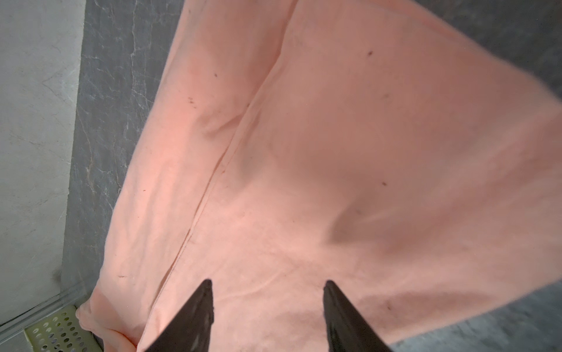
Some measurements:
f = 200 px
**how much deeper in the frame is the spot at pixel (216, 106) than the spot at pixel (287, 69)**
About 2.9 cm

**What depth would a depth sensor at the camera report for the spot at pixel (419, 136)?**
About 8.5 cm

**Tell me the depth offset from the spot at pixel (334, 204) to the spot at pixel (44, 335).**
About 32.7 cm

